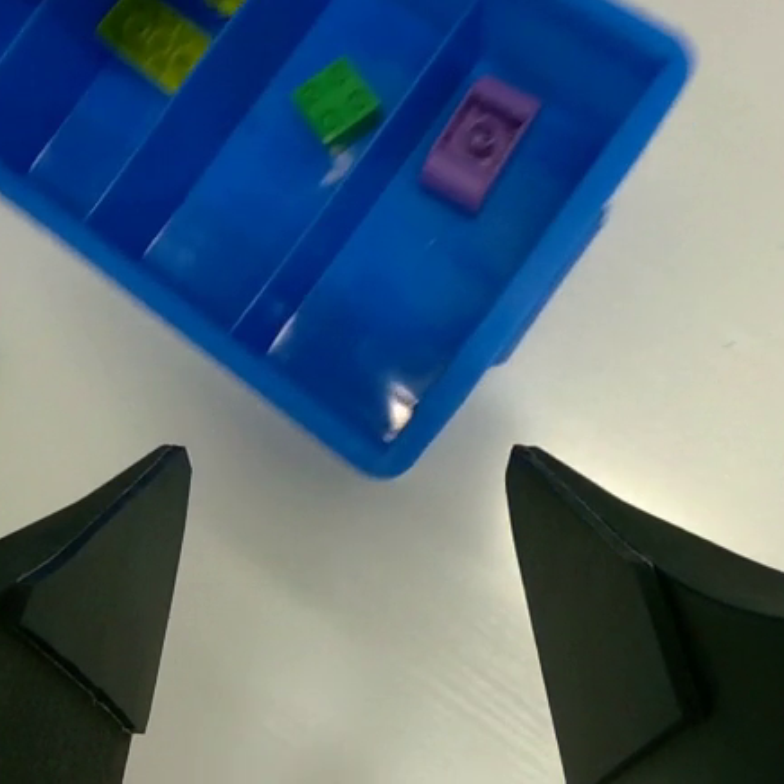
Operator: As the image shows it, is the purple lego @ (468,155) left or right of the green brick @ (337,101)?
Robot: Right
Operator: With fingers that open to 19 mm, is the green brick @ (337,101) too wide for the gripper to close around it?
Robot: Yes
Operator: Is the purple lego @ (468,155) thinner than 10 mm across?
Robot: No
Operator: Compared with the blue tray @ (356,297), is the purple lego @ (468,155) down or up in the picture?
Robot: Up
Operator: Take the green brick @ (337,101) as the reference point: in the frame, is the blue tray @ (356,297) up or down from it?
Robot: Down
